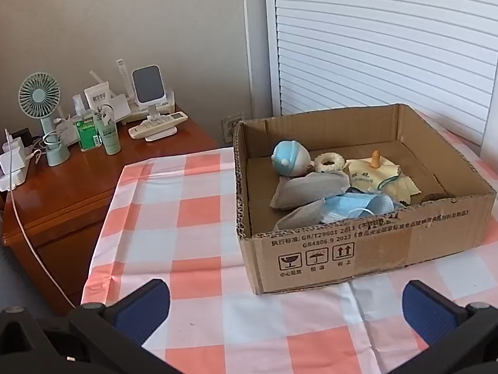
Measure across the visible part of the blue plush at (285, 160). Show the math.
Physical size ≈ 4.7 cm
Edges: (273, 167), (307, 150)
Apparent size = √((307 - 273)² + (167 - 150)²) = 38 px
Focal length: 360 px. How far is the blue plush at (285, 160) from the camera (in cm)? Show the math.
Distance from the camera = focal length × physical size / apparent size = 360 × 4.7 / 38 = 44.5 cm
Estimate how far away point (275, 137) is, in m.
0.510
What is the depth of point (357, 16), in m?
0.699
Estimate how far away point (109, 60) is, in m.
0.839
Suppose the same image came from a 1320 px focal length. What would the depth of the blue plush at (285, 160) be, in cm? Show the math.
Distance from the camera = focal length × physical size / apparent size = 1320 × 4.7 / 38 = 163.3 cm
